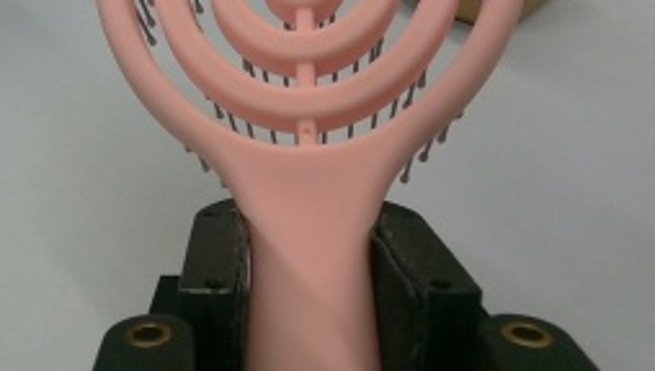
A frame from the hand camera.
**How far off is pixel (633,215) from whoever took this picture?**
210 mm

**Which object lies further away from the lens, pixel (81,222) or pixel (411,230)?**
pixel (81,222)

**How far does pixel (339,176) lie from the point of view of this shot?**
90 mm

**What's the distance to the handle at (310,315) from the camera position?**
84 mm

